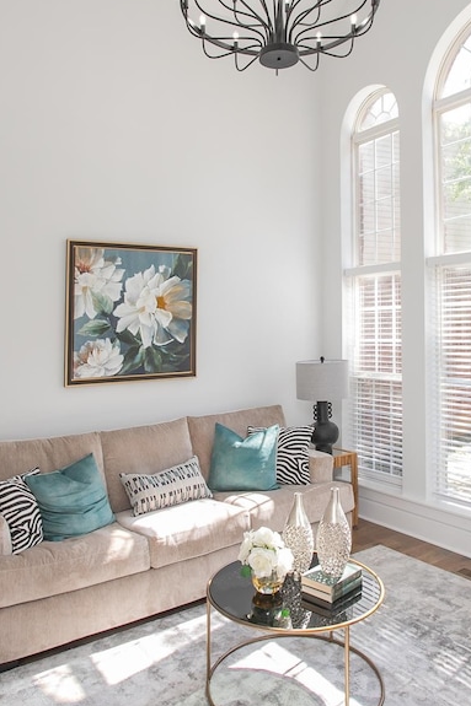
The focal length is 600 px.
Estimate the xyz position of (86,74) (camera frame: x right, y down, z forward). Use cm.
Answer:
(-105, -197, 409)

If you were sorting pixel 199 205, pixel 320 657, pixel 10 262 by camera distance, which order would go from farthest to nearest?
pixel 199 205
pixel 10 262
pixel 320 657

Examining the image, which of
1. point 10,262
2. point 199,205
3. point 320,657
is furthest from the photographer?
point 199,205

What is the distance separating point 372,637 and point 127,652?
124 cm

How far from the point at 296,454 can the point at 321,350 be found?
1339mm

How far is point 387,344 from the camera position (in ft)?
16.4

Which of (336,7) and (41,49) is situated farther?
(336,7)

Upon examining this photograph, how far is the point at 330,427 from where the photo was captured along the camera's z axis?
16.0 feet

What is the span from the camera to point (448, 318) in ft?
14.5

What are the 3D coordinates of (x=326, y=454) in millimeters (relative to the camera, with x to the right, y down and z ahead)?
(702, 767, 4700)

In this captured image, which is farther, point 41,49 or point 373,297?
point 373,297

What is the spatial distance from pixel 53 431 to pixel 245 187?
2.45 m

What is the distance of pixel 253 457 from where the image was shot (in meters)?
4.31

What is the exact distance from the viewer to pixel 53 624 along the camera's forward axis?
10.2 feet

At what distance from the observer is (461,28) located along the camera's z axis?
4.17 m

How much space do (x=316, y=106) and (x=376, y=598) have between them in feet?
14.0

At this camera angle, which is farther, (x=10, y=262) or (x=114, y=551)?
(x=10, y=262)

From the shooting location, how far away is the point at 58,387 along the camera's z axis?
4107 millimetres

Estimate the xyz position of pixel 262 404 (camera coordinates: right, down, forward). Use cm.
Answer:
(23, 42, 513)

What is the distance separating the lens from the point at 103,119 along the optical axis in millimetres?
4183

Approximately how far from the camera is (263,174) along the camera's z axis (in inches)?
198

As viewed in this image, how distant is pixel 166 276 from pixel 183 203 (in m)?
0.61

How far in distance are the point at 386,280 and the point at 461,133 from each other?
130 centimetres
